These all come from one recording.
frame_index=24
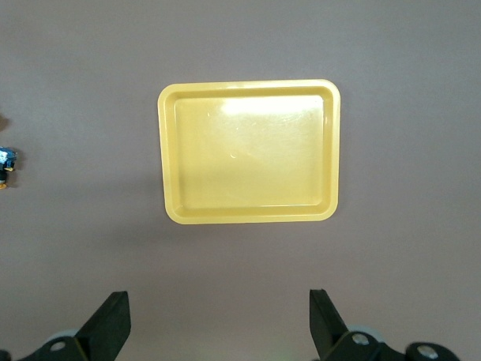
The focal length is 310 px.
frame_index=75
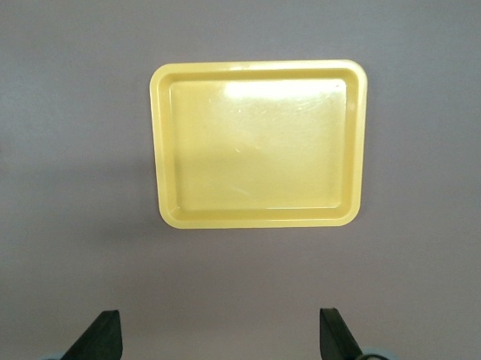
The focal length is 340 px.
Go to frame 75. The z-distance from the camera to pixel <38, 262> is 61.2 centimeters.
